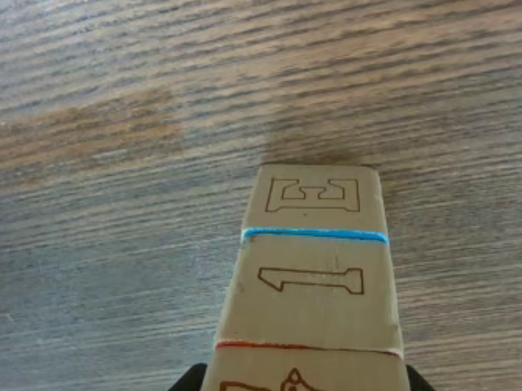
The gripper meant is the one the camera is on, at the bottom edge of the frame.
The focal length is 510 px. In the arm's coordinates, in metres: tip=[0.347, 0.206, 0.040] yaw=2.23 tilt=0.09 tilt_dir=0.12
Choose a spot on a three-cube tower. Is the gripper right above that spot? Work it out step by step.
Three-cube tower: pixel (312, 274)
Where the gripper would land: (313, 239)
Gap right in the image ≈ 0.001 m
Gap up in the image ≈ 0.019 m (measured in the arm's xy plane; from this camera angle, the point appears below the landing spot)
Image right, in the arm's axes = (cos(yaw), sin(yaw)) = (cos(2.23), sin(2.23)) = (-0.612, 0.790)
Image up, in the arm's axes = (-sin(yaw), cos(yaw)) = (-0.790, -0.612)
Move = gap right × image right + gap up × image up = 0.001 × (-0.612, 0.790) + 0.019 × (-0.790, -0.612) = (-0.016, -0.011) m
Goal = tip + move = (0.347, 0.206) + (-0.016, -0.011) = (0.331, 0.195) m
Length of the move = √((-0.016)² + (-0.011)²) = 0.019 m
Lined up (within 0.02 m)? 0.019 < 0.02, so yes
